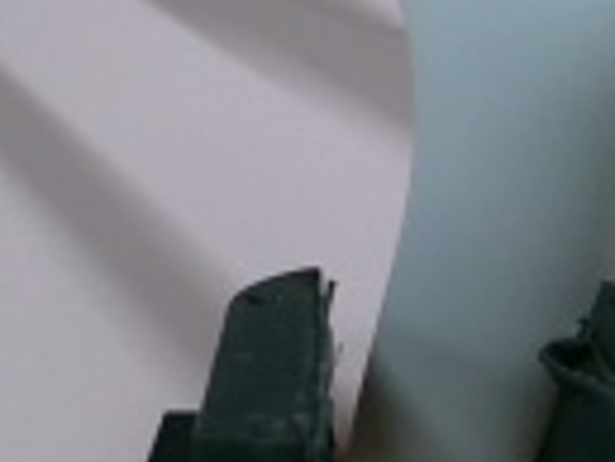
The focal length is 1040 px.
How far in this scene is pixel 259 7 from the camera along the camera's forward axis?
19.1 centimetres

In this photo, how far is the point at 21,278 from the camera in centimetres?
14.8

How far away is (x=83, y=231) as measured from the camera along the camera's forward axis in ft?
0.515

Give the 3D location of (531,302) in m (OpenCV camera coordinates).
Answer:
(0.019, 0.006, 0.085)

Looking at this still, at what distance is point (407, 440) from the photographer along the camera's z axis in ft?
0.313

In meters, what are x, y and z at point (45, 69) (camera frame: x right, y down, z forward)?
(-0.046, -0.028, 0.185)

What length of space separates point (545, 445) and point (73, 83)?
11.8 centimetres

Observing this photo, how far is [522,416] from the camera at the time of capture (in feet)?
0.298

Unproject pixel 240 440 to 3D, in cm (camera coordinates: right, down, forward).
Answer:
(-0.5, 1.5, 7.3)

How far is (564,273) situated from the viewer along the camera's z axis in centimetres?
8.4

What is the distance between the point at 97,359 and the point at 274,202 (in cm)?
4.0

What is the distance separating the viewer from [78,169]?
0.551ft

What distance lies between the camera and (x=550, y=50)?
0.244 ft

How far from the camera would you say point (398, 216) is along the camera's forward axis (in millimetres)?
151
